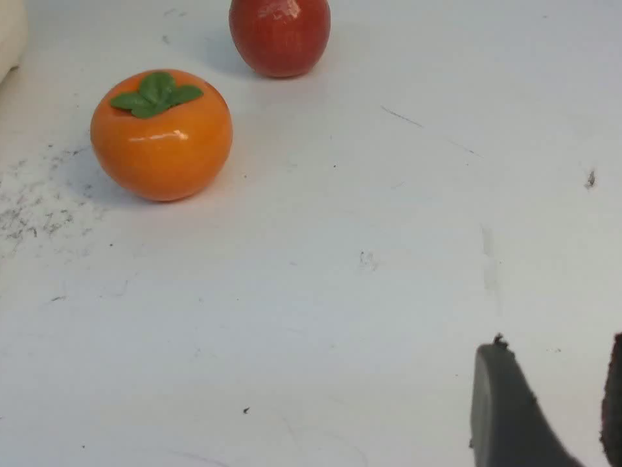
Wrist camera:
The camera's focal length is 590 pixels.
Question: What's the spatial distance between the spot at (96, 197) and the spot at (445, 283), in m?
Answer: 0.226

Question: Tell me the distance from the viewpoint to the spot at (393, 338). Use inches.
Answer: 11.0

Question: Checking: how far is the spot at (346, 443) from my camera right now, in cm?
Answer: 24.1

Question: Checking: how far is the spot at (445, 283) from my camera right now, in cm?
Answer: 30.3

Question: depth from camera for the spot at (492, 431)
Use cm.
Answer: 8.4

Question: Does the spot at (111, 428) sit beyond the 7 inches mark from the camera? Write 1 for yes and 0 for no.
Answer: 1

